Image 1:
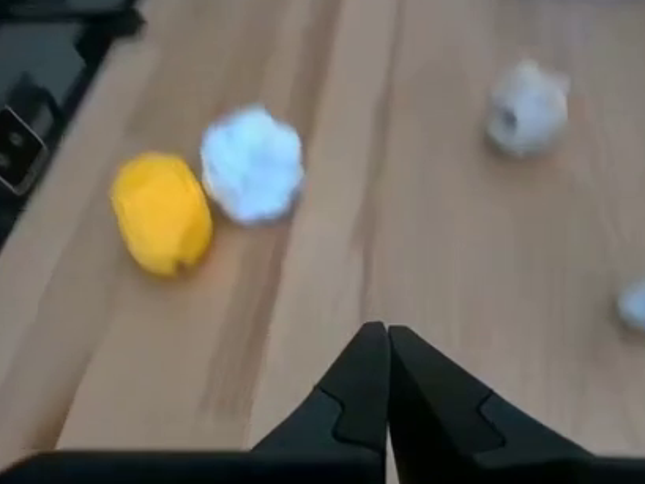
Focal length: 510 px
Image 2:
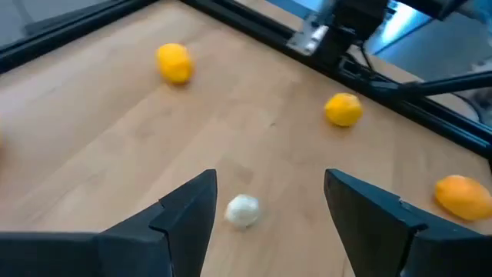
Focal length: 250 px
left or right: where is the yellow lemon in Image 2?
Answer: Right.
